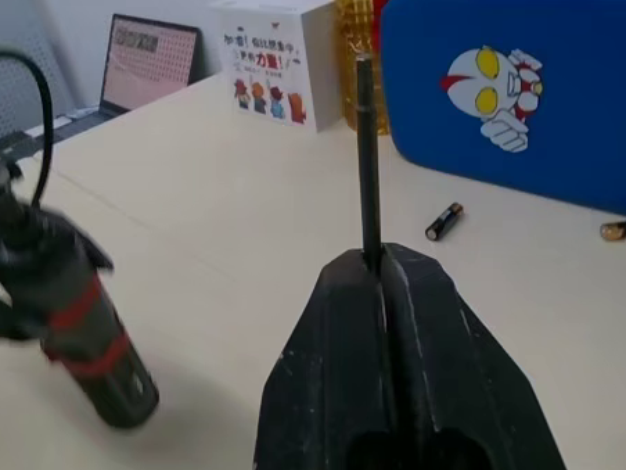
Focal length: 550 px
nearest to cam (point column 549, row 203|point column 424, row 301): Point column 424, row 301
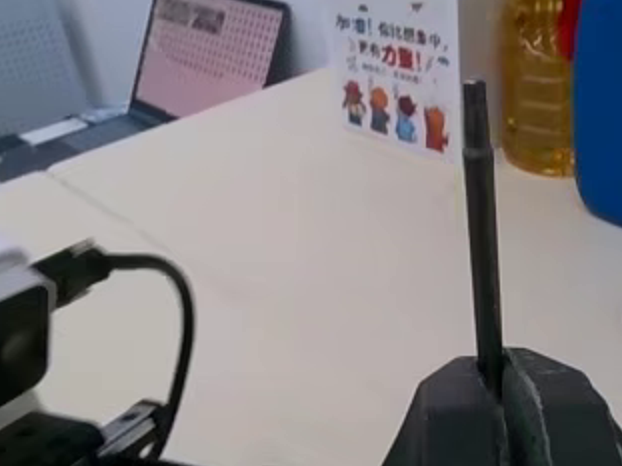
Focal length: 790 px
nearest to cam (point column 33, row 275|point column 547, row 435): Point column 547, row 435
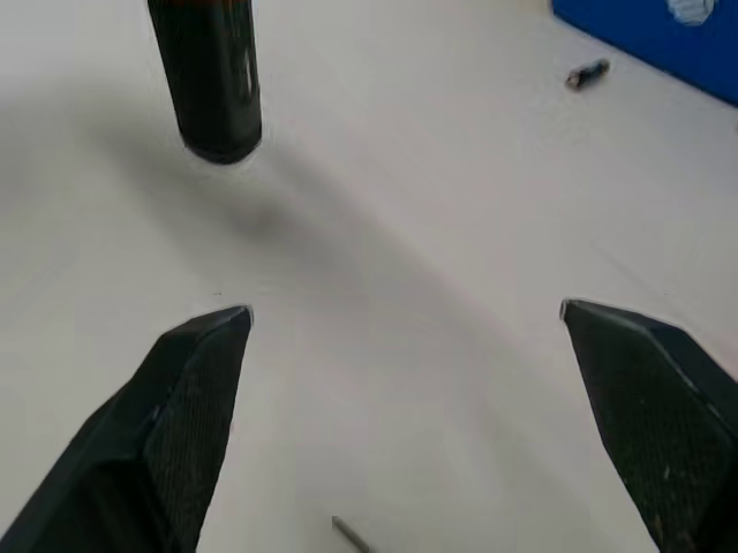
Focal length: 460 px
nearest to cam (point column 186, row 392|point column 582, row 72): Point column 186, row 392
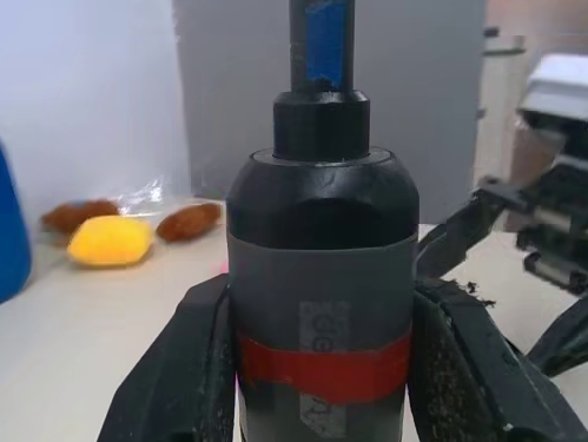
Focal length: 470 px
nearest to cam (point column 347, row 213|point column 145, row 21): Point column 347, row 213
